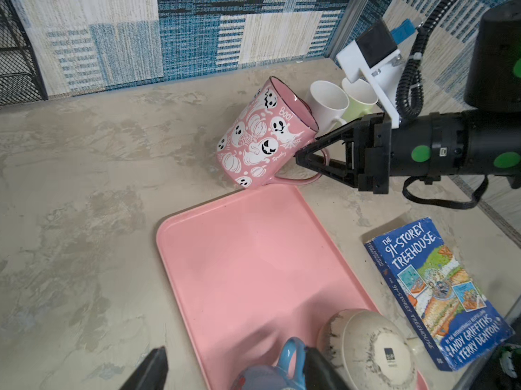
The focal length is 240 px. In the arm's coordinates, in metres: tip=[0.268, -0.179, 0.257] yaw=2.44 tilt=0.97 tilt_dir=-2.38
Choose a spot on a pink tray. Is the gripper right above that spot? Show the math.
Pink tray: pixel (259, 272)
Where the gripper would land: (202, 340)
Offset right in the image: about 0.083 m
Offset up in the image: about 0.086 m
Image right, in the arm's axes = (cos(yaw), sin(yaw)) = (cos(2.44), sin(2.44)) = (-0.764, 0.645)
Image up, in the arm's axes = (-sin(yaw), cos(yaw)) = (-0.645, -0.764)
Move = offset right * image right + offset up * image up = 0.083 * (-0.764, 0.645) + 0.086 * (-0.645, -0.764) = (-0.119, -0.012) m
Goal = tip + move = (0.268, -0.179) + (-0.119, -0.012) = (0.149, -0.191) m
Length of the move = sqrt((-0.119)^2 + (-0.012)^2) = 0.120 m
Lined up (within 0.02 m)? 0.120 >= 0.02, so no
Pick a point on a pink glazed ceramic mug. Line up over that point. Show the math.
Pink glazed ceramic mug: pixel (273, 127)
Where the gripper would land: (202, 340)
Offset right in the image: about 0.062 m
Offset up in the image: about 0.203 m
Image right, in the arm's axes = (cos(yaw), sin(yaw)) = (cos(2.44), sin(2.44)) = (-0.764, 0.645)
Image up, in the arm's axes = (-sin(yaw), cos(yaw)) = (-0.645, -0.764)
Move = offset right * image right + offset up * image up = 0.062 * (-0.764, 0.645) + 0.203 * (-0.645, -0.764) = (-0.178, -0.115) m
Goal = tip + move = (0.268, -0.179) + (-0.178, -0.115) = (0.090, -0.294) m
Length of the move = sqrt((-0.178)^2 + (-0.115)^2) = 0.212 m
Lined up before moving (within 0.02 m)? 0.212 >= 0.02, so no
